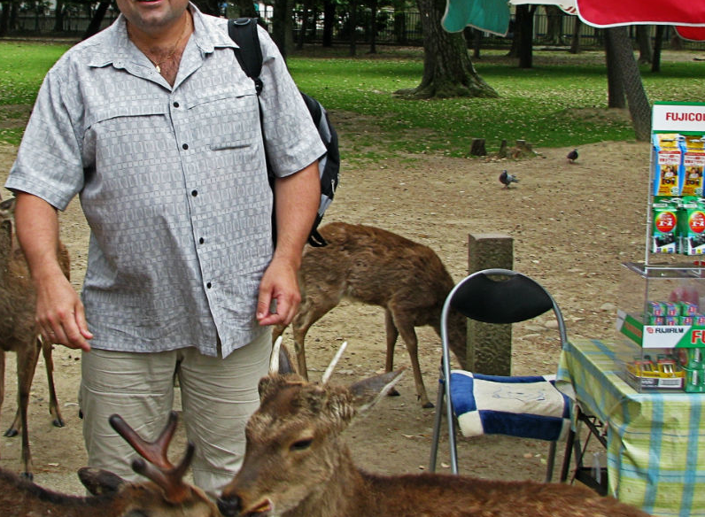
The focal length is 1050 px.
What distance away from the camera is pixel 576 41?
41.5 m

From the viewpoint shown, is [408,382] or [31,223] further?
[408,382]

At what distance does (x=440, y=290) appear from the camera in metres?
6.31

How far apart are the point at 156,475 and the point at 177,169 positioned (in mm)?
858

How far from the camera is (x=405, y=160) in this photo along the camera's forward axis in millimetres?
13696

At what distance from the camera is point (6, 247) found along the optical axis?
5.18m

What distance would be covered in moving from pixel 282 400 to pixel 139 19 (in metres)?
1.15

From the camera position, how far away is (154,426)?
10.7 feet

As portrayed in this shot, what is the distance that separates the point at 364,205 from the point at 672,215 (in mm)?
7070

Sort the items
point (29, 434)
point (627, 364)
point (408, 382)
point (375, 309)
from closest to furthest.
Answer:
point (627, 364), point (29, 434), point (408, 382), point (375, 309)

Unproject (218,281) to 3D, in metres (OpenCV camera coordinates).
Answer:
(-0.39, 0.07, 3.07)

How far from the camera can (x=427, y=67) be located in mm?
22969

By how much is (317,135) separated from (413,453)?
97.5 inches

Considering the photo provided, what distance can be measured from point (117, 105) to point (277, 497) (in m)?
1.19

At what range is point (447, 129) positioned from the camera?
16.9m

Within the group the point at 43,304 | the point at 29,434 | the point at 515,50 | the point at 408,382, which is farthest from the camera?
the point at 515,50

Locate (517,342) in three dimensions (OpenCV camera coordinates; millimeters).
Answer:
(1044, 531, 6805)

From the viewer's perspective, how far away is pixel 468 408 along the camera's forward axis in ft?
14.0

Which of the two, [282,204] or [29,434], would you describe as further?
[29,434]

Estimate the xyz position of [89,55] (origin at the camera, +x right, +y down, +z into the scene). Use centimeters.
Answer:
(-76, -59, 299)

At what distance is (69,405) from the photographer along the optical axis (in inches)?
225

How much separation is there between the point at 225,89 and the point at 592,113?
16580 millimetres

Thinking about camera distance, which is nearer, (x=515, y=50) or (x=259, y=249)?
(x=259, y=249)
